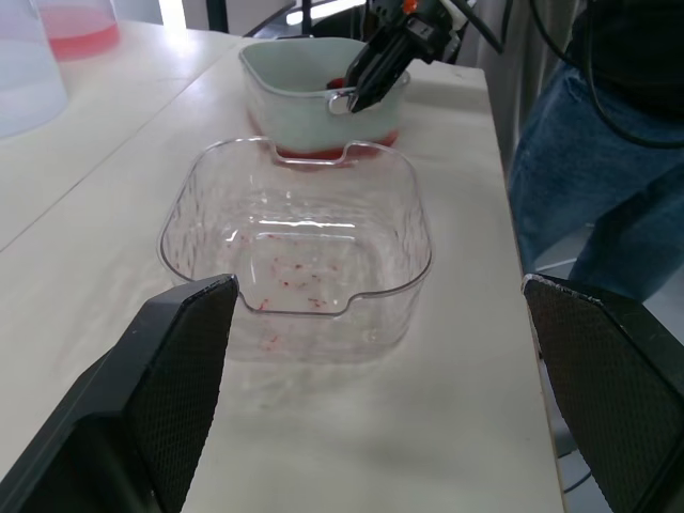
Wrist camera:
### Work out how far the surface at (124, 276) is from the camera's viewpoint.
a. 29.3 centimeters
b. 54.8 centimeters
a

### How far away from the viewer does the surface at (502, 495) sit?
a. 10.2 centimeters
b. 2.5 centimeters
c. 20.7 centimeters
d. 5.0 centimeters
c

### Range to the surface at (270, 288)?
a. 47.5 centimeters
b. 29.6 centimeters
b

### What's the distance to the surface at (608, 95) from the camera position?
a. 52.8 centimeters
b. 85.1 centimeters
a

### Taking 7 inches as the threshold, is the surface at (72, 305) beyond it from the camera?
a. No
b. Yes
b

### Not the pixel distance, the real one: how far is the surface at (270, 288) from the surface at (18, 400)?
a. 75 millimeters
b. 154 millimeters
b

